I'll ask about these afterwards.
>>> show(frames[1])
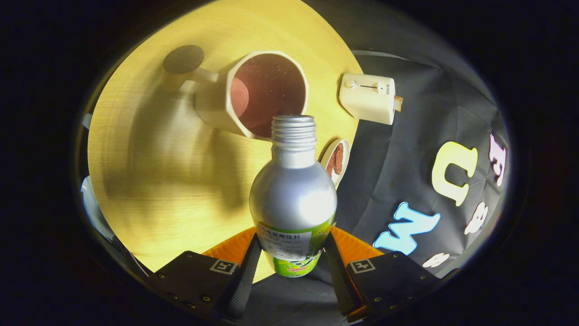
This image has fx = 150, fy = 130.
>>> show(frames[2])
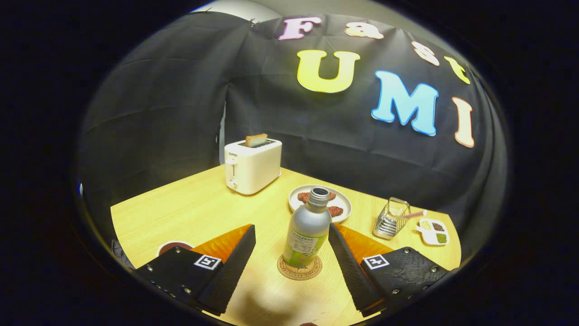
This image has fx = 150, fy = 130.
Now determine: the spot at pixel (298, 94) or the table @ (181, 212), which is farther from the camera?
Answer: the spot at pixel (298, 94)
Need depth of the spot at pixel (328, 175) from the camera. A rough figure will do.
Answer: about 697 millimetres
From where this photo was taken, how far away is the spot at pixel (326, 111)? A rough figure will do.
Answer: about 622 millimetres
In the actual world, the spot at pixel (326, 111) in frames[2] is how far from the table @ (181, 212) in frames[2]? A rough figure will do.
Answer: about 716 millimetres
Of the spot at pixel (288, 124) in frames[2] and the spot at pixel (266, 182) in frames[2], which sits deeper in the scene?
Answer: the spot at pixel (288, 124) in frames[2]
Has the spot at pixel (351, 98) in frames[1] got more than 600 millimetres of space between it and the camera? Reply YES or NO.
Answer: NO
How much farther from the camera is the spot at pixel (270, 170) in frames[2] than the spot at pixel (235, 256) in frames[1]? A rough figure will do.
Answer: 429 millimetres
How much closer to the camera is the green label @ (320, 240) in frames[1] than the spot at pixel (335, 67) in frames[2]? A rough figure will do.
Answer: 435 millimetres
